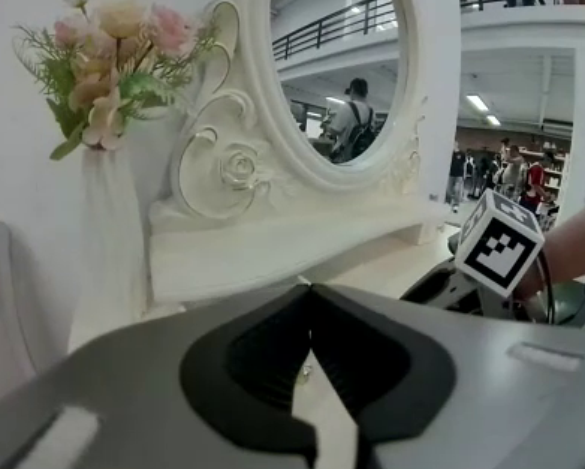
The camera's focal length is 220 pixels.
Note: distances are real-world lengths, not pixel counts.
**Question:** distance point 199,331 and point 250,256
**Answer:** 0.212 meters.

**Question:** Is point 189,75 at a shallower depth than point 308,265?
**Answer:** Yes.

**Question:** distance camera point 199,331
**Answer:** 0.074 meters.

**Question:** Of the two, point 156,120 and point 500,253, which one is farther back?
**Answer:** Point 156,120.

